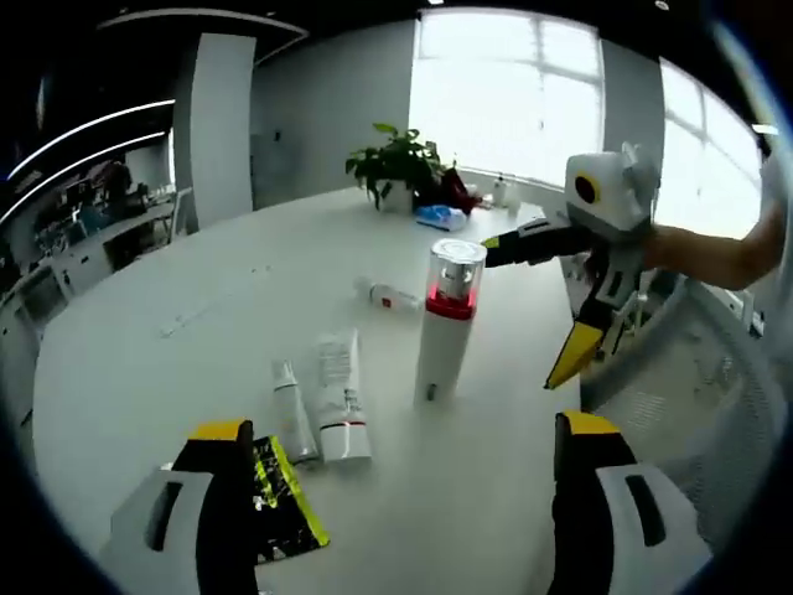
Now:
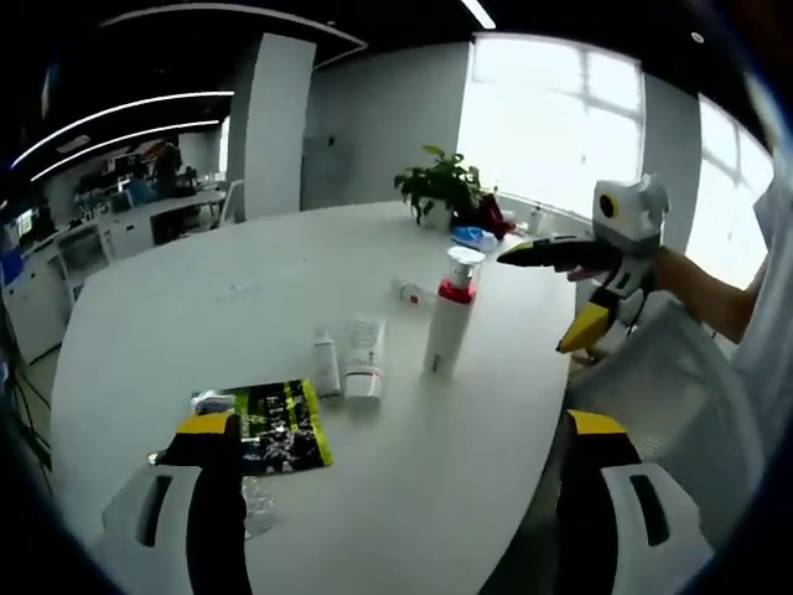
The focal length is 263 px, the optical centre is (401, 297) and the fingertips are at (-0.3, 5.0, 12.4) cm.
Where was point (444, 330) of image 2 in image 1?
[438, 352]
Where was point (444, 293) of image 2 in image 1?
[433, 308]
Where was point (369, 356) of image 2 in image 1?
[345, 395]
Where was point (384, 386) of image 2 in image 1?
[370, 429]
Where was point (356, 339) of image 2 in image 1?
[324, 371]
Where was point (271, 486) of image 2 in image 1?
[265, 575]
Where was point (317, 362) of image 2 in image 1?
[281, 415]
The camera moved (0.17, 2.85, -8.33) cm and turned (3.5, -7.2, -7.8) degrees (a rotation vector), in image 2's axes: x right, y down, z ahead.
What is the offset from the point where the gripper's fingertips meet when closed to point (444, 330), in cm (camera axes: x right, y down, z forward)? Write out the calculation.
Same point in image 1: (438, 352)
Lens distortion: small
With the camera's turn undone = (438, 352) rotated by (-3.5, 7.2, 7.8) degrees = (464, 378)
Parallax in y = 378 − 330 = 48 px
Pixels from centre = 378 − 297 = 81 px
Depth = (focal length × move down − pixels from centre × move ahead) ÷ parallax = (263 × 2.85 − 81 × (-8.33)) ÷ 48 = (749.55 − (-674.73)) ÷ 48 = 1424.28 ÷ 48 = 29.7 cm
Right of the camera = (x − centre x) × depth ÷ focal length = (444 − 401) × 29.7 ÷ 263 = 4.9 cm
Down from the camera = (y − centre y) × depth ÷ focal length = (330 − 297) × 29.7 ÷ 263 = 3.7 cm
From the fingertips = (right, down, depth) − fingertips = (4.9, 3.7, 29.7) − (-0.3, 5.0, 12.4) = (5.2, -1.3, 17.3) cm
Between the fingers? no
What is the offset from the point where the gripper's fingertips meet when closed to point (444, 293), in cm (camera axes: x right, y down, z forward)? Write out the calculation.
Same point in image 1: (433, 308)
Lens distortion: small
With the camera's turn undone = (433, 308) rotated by (-3.5, 7.2, 7.8) degrees = (464, 331)
Parallax in y = 331 − 293 = 38 px
Pixels from centre = 331 − 297 = 34 px
Depth = (focal length × move down − pixels from centre × move ahead) ÷ parallax = (263 × 2.85 − 34 × (-8.33)) ÷ 38 = (749.55 − (-283.22)) ÷ 38 = 1032.77 ÷ 38 = 27.2 cm
Right of the camera = (x − centre x) × depth ÷ focal length = (444 − 401) × 27.2 ÷ 263 = 4.4 cm
Down from the camera = (y − centre y) × depth ÷ focal length = (293 − 297) × 27.2 ÷ 263 = -0.4 cm
From the fingertips = (right, down, depth) − fingertips = (4.4, -0.4, 27.2) − (-0.3, 5.0, 12.4) = (4.7, -5.4, 14.8) cm
Between the fingers? no
